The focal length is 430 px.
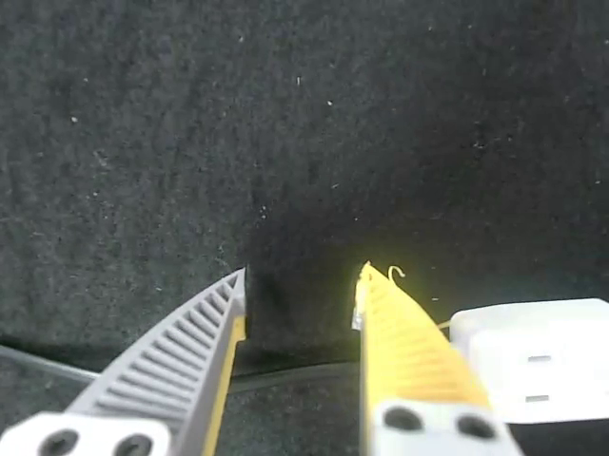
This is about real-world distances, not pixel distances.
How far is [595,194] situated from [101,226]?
0.14m

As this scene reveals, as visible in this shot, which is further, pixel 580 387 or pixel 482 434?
pixel 580 387

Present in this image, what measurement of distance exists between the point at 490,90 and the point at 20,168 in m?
0.13

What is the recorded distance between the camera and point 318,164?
0.12m

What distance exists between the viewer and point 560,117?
12.5cm

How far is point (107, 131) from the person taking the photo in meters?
0.12

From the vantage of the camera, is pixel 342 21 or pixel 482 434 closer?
pixel 482 434

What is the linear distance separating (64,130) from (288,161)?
0.06 metres

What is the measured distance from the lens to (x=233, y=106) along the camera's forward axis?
12.1 centimetres

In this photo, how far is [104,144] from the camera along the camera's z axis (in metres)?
0.12

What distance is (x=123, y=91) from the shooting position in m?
0.12

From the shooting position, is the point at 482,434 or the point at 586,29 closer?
the point at 482,434

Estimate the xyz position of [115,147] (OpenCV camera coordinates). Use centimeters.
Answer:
(-5.0, -2.1, 12.1)

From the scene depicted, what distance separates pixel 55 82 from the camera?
11.8cm

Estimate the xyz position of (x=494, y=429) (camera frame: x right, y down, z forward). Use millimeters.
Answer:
(33, 34, 72)

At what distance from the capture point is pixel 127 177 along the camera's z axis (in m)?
0.12

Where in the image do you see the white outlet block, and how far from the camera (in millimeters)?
(534,361), 115 millimeters

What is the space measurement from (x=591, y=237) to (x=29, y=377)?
17.4cm
